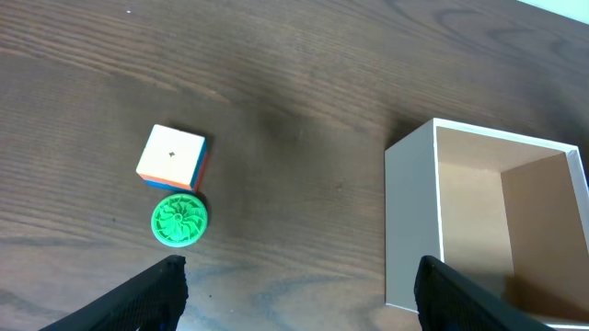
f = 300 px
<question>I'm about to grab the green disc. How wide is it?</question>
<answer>5.1cm.</answer>
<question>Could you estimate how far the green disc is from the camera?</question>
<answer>28.8cm.</answer>
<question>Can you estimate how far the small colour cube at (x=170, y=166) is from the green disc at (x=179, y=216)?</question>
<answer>4.9cm.</answer>
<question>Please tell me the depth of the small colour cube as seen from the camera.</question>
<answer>27.6cm.</answer>
